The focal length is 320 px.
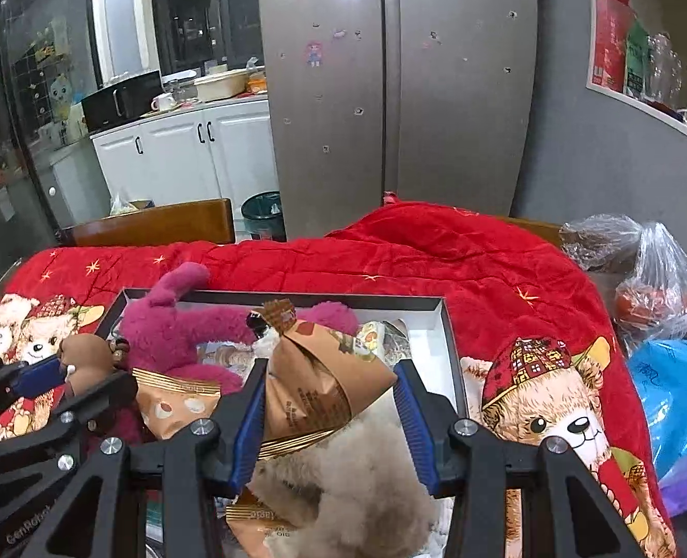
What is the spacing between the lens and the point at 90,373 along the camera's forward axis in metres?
0.116

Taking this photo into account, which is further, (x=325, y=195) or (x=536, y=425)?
(x=325, y=195)

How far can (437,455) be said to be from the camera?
0.065 m

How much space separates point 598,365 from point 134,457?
0.320m

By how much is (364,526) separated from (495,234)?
0.341m

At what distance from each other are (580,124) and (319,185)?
909 millimetres

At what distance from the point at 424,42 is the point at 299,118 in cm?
48.3

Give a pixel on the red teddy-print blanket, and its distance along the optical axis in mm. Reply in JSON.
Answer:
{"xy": [442, 255], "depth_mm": 334}

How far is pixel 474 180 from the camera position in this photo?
1026 millimetres

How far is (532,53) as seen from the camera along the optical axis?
0.687 metres

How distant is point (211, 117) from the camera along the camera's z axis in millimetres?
1329

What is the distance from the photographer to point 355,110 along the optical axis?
3.031 feet

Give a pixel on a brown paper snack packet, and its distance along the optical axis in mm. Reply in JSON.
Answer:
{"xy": [317, 380], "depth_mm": 87}

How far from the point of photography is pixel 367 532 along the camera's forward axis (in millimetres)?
91

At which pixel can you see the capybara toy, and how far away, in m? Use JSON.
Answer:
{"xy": [85, 353], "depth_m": 0.119}

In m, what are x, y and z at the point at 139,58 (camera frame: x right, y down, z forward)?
(-1.294, -1.431, 1.346)

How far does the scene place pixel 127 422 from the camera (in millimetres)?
150

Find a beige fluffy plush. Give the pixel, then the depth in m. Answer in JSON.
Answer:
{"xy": [354, 514], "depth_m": 0.096}

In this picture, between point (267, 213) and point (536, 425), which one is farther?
point (267, 213)

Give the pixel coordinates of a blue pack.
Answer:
(670, 389)

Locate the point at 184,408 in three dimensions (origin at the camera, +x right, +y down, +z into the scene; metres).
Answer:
(-0.093, 0.077, 0.160)

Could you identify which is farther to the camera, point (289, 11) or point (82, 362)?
point (289, 11)
